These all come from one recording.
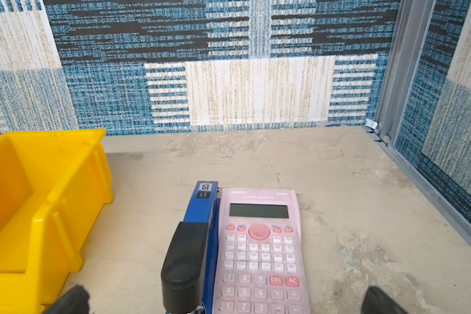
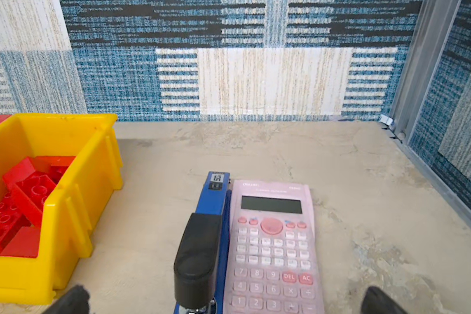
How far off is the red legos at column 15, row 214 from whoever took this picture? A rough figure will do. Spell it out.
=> Twenty-seven centimetres
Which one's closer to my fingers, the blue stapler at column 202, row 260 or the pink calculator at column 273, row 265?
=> The blue stapler
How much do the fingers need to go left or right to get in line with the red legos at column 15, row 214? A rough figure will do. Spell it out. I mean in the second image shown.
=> Left: twenty centimetres
